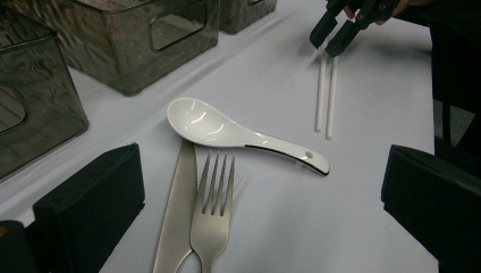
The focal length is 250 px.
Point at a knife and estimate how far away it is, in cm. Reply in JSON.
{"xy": [174, 249], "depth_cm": 14.1}
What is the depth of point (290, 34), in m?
0.371
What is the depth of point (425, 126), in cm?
25.4
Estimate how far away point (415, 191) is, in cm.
7.2
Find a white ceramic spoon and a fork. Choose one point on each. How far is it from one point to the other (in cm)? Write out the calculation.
White ceramic spoon: pixel (204, 126), depth ≈ 20.5 cm
Fork: pixel (211, 218), depth ≈ 15.8 cm
Gap across the image ≈ 6.2 cm
Depth gap = 20.5 - 15.8 = 4.7 cm
Total distance = √(gap across the image² + depth gap²) = √(6.2² + 4.7²) = 7.8 cm
